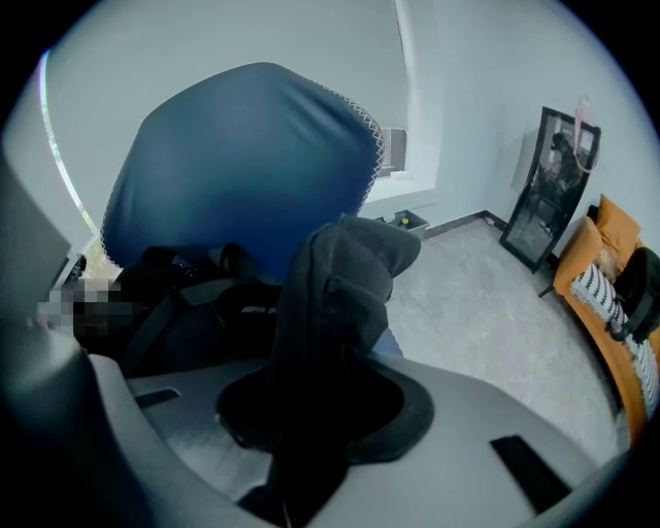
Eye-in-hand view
Between the surface at column 457, row 337 and the chair at column 238, row 156, the one closer to the camera is the chair at column 238, row 156.
Taking depth into account, the chair at column 238, row 156 and the surface at column 464, row 293 are nine hundred eighty-one millimetres apart.
The range from the camera to the surface at column 400, row 293 is seven hundred twenty-four millimetres.
Between the surface at column 225, row 179 and the surface at column 464, row 293, the more distant from the lens is the surface at column 464, row 293.
The depth of the surface at column 465, row 188 exceeds that of the surface at column 442, row 157 by one hundred ninety-five millimetres.
The camera sees the surface at column 203, row 173 at a depth of one hundred sixty-six millimetres.
